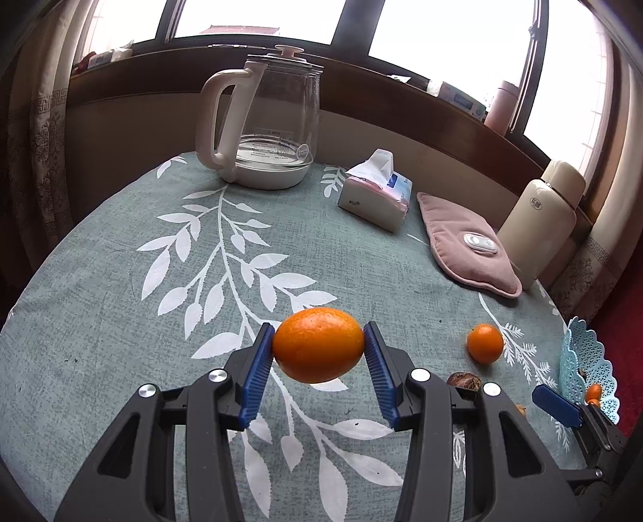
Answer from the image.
please estimate depth for the spot at (x=268, y=337)
Answer in inches. Leave out the unit.
4.3
please estimate depth for the spot at (x=252, y=78)
Answer in inches. Leave out the unit.
8.9
please estimate depth for the spot at (x=318, y=319)
Answer in inches. Leave out the unit.
4.3
please estimate depth for the spot at (x=169, y=268)
Answer in inches. Leave out the unit.
7.1
please estimate depth for the spot at (x=371, y=272)
Answer in inches. Leave out the unit.
9.8
please estimate depth for the spot at (x=512, y=338)
Answer in inches. Leave out the unit.
9.1
